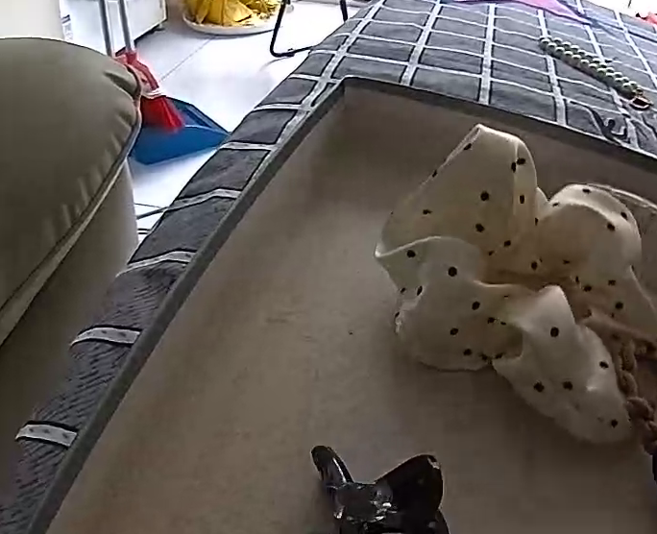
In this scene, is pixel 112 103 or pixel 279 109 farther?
pixel 112 103

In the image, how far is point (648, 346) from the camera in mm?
153

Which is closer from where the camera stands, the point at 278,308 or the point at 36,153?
the point at 278,308

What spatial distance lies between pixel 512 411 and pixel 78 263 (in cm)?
39.4

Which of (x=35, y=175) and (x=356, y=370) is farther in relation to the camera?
(x=35, y=175)

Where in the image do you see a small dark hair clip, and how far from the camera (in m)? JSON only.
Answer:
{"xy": [389, 497], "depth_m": 0.122}

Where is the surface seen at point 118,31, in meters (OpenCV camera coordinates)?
(-0.449, -0.532, 1.172)

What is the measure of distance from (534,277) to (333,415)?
69 mm

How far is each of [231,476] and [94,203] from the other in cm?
35.6

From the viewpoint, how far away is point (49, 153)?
0.409 metres

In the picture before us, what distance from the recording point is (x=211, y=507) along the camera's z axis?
0.133 metres

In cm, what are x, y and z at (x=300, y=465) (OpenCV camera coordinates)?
(-0.7, 4.9, 14.3)

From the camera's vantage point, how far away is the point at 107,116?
1.464 ft

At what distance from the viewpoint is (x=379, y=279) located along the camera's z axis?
194mm

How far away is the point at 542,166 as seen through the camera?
0.222 metres

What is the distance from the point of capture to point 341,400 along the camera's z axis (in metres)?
0.158

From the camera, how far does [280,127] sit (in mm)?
280

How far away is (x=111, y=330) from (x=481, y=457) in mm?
121
